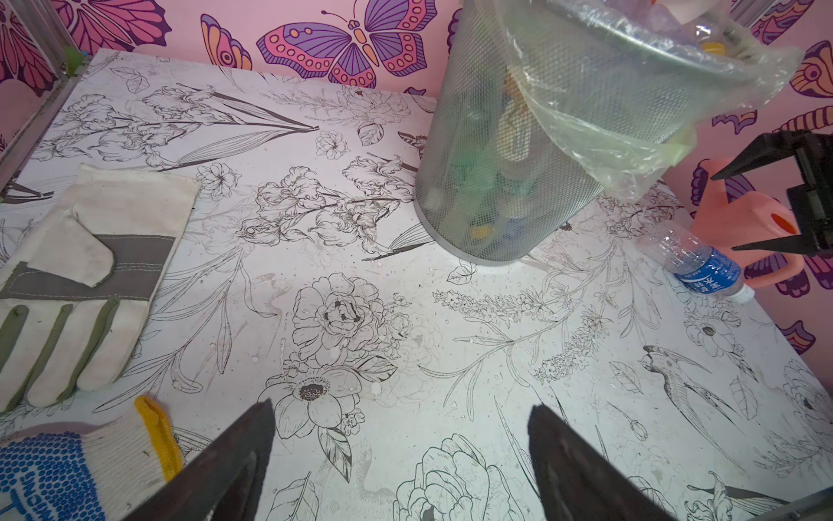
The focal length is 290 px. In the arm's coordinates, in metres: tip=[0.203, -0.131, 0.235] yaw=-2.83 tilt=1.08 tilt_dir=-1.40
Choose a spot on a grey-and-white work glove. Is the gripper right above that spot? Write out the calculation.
Grey-and-white work glove: at (82, 274)
Spot straight below the gripper: (344, 451)
Offset right in the image ~ -0.274 m
Offset up in the image ~ 0.140 m
Image right, in the arm's axes = (cos(yaw), sin(yaw)) = (cos(-2.83), sin(-2.83)) = (-0.952, -0.307)
Image up, in the arm's axes = (-sin(yaw), cos(yaw)) = (0.307, -0.952)
Move = offset right * image right + offset up * image up = -0.274 * (-0.952, -0.307) + 0.140 * (0.307, -0.952) = (0.304, -0.049) m
Target = tip + move = (0.203, -0.131) + (0.304, -0.049) = (0.507, -0.180) m
Length of the move = sqrt(0.304**2 + (-0.049)**2) = 0.308 m
Lined up (within 0.02 m)? 0.308 >= 0.02, so no
